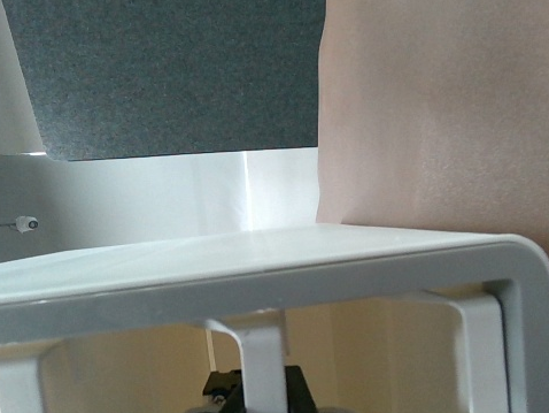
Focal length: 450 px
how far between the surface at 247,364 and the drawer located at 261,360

The estimated distance from the drawer located at 261,360 to the surface at 247,364 is 0.4 centimeters.

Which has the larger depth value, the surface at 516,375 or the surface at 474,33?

Measured from the camera, the farther of the surface at 516,375 and the surface at 474,33 is the surface at 474,33.

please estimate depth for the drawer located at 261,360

The z-distance from the camera to the drawer located at 261,360 is 12.2 centimeters.

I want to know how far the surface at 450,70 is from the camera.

Relative to the camera, the surface at 450,70 sits at a depth of 20.1 centimeters.

